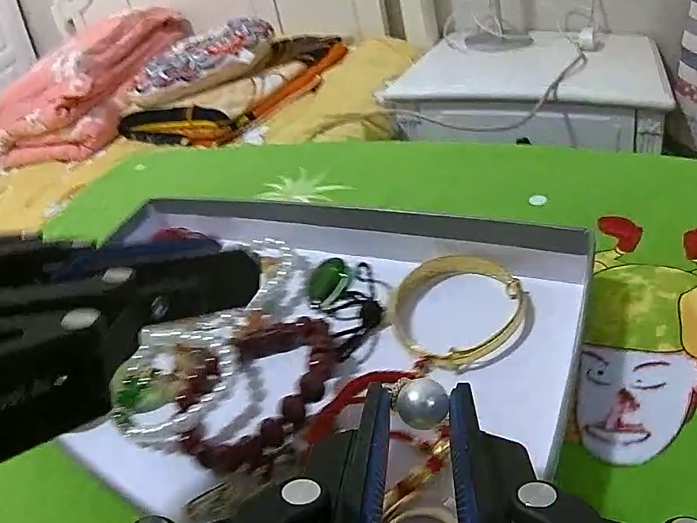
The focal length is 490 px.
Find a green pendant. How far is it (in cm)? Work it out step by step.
Location: (329, 281)
Endpoints: (309, 300), (346, 263)
Apparent span = sqrt((346 - 309)**2 + (300 - 263)**2) = 52 px
Real span ~ 2.7 cm
Depth = focal length * real span / apparent span = 490 * 2.7 / 52 = 25.4 cm
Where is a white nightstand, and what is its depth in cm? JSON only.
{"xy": [611, 106], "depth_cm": 73.4}
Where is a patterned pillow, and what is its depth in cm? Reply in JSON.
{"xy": [237, 48], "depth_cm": 90.8}
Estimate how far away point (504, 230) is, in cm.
21.5
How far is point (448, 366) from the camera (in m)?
0.193
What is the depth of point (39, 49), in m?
1.596
